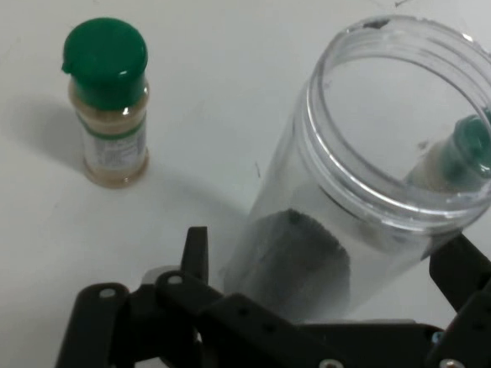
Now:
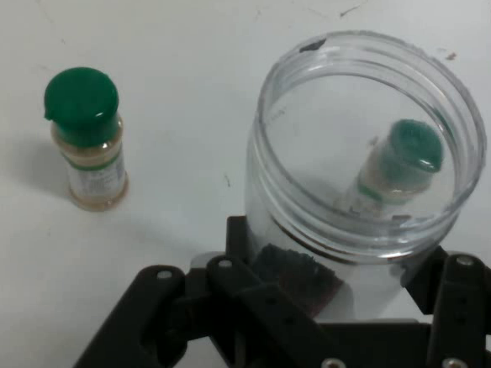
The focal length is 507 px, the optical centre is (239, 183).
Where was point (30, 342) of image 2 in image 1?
[21, 325]
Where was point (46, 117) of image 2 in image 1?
[64, 69]
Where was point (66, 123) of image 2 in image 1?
[86, 80]
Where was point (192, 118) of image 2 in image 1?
[225, 98]
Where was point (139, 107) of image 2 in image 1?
[169, 80]
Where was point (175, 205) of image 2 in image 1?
[197, 190]
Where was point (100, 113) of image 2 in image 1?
[124, 72]
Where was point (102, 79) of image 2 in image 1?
[131, 33]
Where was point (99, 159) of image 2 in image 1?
[119, 126]
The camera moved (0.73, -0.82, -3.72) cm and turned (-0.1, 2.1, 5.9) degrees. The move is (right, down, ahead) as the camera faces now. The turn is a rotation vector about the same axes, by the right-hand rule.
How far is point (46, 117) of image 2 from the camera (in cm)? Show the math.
Match in image 1: (64, 69)
Lens distortion: small
Corrected for the turn = (64, 69) rotated by (0.1, -2.1, -5.9) degrees = (32, 86)
Disparity in y = 86 - 117 = -31 px
Pixels from centre = 86 - 183 = -97 px
Depth = (focal length * move down - pixels from centre * move ahead) / disparity = (507 * (-0.82) - (-97) * (-3.72)) / (-31) = (-415.74 - 360.84) / (-31) = -776.58 / (-31) = 25.1 cm
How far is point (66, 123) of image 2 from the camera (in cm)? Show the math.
Match in image 1: (86, 80)
Lens distortion: small
Corrected for the turn = (86, 80) rotated by (0.1, -2.1, -5.9) degrees = (55, 95)
Disparity in y = 95 - 123 = -28 px
Pixels from centre = 95 - 183 = -88 px
Depth = (focal length * move down - pixels from centre * move ahead) / disparity = (507 * (-0.82) - (-88) * (-3.72)) / (-28) = (-415.74 - 327.36) / (-28) = -743.1 / (-28) = 26.5 cm
